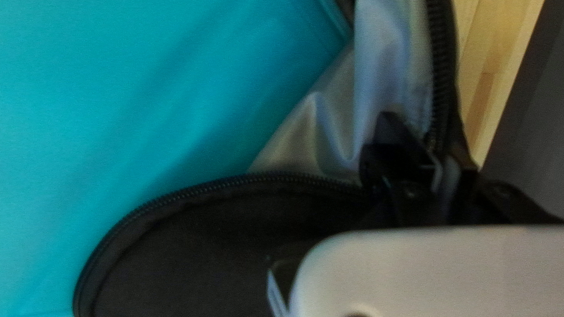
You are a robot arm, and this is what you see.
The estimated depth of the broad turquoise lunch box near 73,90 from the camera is 0.149 metres.
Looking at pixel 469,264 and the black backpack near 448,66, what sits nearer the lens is pixel 469,264.
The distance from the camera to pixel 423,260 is 0.077 metres.
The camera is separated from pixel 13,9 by 0.123 metres.
